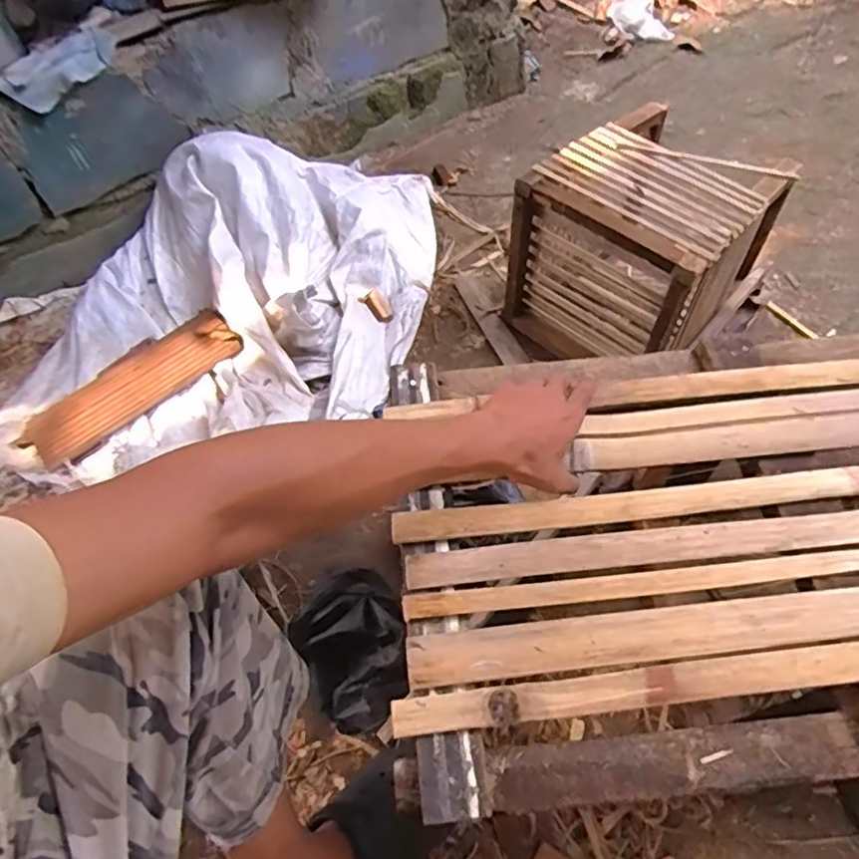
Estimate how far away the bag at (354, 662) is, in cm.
82.4
